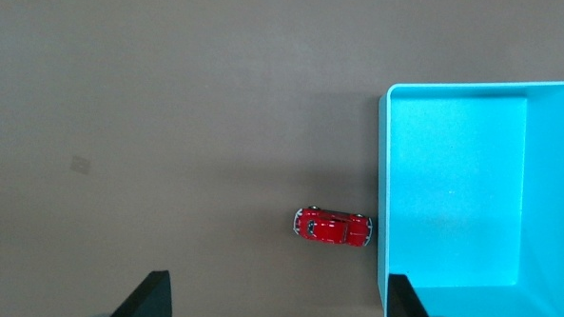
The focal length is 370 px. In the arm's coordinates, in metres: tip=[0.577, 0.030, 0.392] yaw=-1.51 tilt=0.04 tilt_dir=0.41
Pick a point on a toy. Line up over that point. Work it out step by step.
Toy: pixel (332, 227)
Where the gripper would land: (301, 169)
Error right in the picture ≈ 0.044 m
Error up in the picture ≈ -0.079 m
Picture right, in the arm's axes = (cos(yaw), sin(yaw)) = (cos(-1.51), sin(-1.51)) = (0.061, -0.998)
Picture up, in the arm's axes = (-sin(yaw), cos(yaw)) = (0.998, 0.061)
Move = error right · picture right + error up · picture up = 0.044 · (0.061, -0.998) + (-0.079) · (0.998, 0.061) = (-0.076, -0.049) m
Goal = tip + move = (0.577, 0.030) + (-0.076, -0.049) = (0.501, -0.019) m
Distance to move = √((-0.076)² + (-0.049)²) = 0.090 m
Lined up before moving (within 0.02 m)? 0.090 ≥ 0.02, so no
